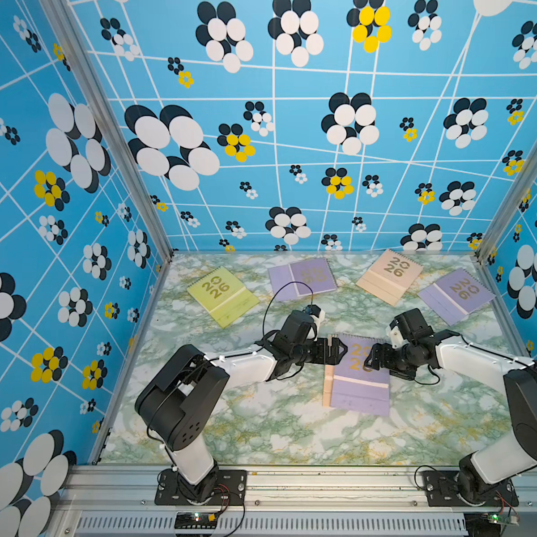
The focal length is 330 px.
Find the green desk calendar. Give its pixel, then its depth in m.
(224, 297), 1.094 m
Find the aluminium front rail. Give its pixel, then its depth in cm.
(268, 500), 74.2 cm
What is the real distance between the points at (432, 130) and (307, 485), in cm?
97.2
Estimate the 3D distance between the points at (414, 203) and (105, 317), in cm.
100.6
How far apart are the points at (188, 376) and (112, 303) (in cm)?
55.1
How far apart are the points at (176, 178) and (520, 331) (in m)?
1.20
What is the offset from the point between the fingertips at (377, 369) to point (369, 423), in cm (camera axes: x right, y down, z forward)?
-3.5, 11.9, -7.1
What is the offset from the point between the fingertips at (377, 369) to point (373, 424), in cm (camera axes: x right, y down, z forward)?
-2.5, 12.2, -7.3
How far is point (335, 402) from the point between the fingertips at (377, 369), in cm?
15.0
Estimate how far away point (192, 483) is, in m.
0.63
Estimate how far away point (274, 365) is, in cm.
65.8
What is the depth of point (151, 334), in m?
1.02
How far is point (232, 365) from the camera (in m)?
0.55
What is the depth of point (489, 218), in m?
1.13
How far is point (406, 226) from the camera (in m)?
1.19
